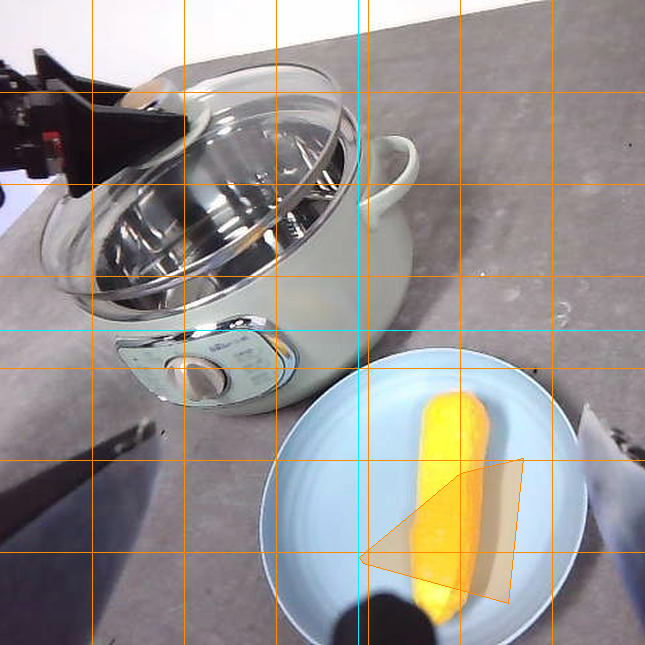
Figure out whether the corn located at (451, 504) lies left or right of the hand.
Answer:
Right.
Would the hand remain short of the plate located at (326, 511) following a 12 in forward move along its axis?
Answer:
No
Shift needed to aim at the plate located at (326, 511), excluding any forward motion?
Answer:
I'd say 1.2 in left and 7.3 in down.
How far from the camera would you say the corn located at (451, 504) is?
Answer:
Approximately 13.2 in.
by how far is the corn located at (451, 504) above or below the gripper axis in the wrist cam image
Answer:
Roughly 5.6 in down.
